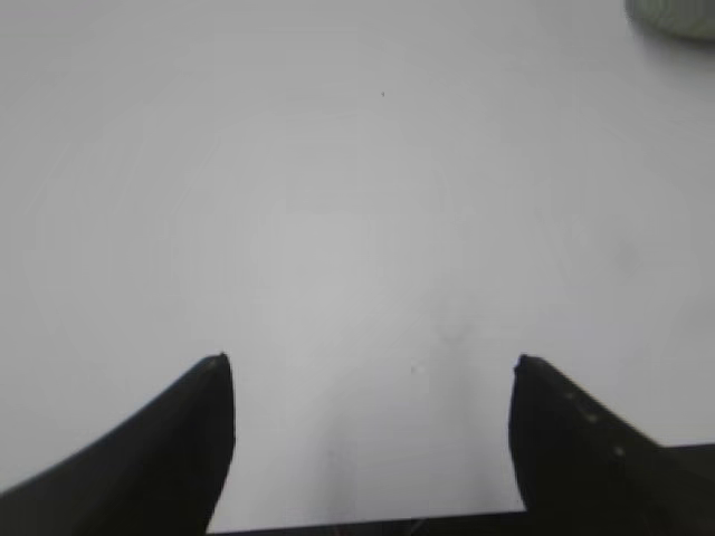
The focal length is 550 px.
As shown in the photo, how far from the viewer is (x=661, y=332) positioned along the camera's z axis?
0.944ft

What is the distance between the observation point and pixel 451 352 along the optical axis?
0.290 m

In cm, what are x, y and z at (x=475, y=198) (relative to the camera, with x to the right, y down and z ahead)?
(6.7, -3.2, 31.9)

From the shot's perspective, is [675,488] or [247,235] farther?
[247,235]

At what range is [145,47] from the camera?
0.355 meters

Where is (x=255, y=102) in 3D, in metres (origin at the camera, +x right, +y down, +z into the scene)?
(-0.066, -0.094, 0.343)

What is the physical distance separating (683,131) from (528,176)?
0.098m

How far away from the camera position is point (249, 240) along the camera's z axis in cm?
31.3

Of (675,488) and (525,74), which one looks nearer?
(675,488)

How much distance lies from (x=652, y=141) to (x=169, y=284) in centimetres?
29.2

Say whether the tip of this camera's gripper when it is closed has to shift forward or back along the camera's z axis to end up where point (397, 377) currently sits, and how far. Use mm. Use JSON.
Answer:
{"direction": "forward", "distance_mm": 166}

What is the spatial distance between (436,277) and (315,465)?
116 mm

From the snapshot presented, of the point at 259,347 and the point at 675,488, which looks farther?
the point at 259,347

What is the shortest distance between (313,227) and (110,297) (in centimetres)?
11.7

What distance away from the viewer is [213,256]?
309mm

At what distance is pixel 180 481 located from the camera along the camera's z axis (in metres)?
0.090

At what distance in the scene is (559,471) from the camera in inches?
3.72

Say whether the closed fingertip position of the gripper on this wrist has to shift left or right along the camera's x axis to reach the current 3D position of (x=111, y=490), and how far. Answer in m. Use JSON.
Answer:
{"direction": "left", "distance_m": 0.034}

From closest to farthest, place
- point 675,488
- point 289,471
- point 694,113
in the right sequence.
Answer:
point 675,488 < point 289,471 < point 694,113

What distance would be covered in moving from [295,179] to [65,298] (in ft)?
0.467

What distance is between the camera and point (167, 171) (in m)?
0.328

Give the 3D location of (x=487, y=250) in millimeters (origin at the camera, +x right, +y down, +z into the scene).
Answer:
(71, -1, 309)

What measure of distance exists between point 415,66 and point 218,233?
0.531 ft

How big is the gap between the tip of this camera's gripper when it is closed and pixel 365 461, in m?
0.167

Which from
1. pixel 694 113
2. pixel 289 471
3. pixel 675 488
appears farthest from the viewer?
pixel 694 113

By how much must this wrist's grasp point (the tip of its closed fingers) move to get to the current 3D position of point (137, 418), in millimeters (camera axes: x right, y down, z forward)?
(-39, -5, -30)

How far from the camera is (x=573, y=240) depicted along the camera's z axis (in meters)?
0.307
